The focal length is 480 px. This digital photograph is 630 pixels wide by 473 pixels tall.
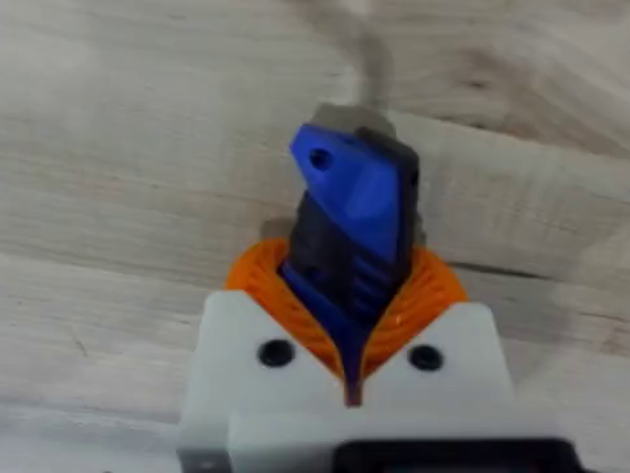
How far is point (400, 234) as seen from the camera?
0.171 m

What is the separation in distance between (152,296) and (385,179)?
120 mm

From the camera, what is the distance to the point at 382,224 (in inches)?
6.63

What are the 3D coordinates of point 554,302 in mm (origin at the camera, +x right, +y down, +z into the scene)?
(111, 31, 217)

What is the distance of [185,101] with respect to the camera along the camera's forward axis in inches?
7.14

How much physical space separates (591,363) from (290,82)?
0.643 feet

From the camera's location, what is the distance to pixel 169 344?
0.230 m

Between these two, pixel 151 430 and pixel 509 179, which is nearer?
pixel 509 179

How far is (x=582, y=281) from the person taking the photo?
0.212m

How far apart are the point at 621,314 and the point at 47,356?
0.271 meters

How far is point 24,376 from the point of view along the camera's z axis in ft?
0.784

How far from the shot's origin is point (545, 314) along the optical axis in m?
0.219

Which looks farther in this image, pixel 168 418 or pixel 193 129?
pixel 168 418

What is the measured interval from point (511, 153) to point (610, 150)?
0.132 ft

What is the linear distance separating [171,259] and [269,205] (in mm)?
50

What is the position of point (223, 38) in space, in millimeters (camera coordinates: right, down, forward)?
(-32, -71, 172)

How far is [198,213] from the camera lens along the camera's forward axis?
0.659ft

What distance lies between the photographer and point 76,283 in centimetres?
21.6

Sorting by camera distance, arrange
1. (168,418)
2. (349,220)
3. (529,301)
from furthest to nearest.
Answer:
(168,418) > (529,301) > (349,220)

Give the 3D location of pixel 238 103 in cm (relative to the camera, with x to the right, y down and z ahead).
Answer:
(-2.9, -5.0, 18.1)

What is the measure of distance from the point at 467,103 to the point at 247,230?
0.102 metres

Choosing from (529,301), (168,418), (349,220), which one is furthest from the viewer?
(168,418)

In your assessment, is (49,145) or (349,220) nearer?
(349,220)
